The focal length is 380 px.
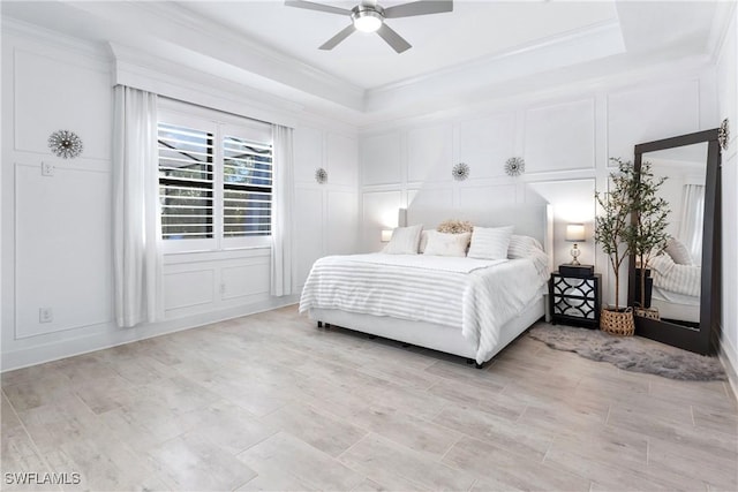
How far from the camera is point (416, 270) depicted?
10.8 feet

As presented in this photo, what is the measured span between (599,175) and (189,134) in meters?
4.68

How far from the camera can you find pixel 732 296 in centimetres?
279

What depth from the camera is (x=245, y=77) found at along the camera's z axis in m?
4.21

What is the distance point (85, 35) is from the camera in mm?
3258

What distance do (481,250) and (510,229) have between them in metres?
0.49

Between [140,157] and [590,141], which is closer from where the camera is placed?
[140,157]

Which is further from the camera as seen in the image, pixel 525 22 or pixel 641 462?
pixel 525 22

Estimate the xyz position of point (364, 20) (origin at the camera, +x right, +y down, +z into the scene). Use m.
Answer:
(-0.03, -1.81, 3.00)

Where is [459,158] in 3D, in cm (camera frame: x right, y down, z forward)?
(130, -126, 539)

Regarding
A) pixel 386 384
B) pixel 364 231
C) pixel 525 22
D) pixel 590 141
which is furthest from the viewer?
pixel 364 231

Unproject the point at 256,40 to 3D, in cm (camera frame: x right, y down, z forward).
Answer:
(-118, -216, 395)

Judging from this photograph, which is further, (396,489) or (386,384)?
(386,384)

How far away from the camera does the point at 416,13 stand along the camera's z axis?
2.93 metres

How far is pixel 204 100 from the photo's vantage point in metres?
4.21

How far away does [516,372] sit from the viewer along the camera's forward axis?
9.36ft

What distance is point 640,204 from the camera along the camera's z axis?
3.75 meters

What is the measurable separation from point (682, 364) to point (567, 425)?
1582 millimetres

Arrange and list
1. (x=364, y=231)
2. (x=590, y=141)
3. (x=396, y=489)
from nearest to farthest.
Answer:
1. (x=396, y=489)
2. (x=590, y=141)
3. (x=364, y=231)

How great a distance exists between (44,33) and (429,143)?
174 inches

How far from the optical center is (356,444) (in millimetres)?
1944

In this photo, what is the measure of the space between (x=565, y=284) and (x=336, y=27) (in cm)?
362

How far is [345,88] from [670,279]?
4.37 metres
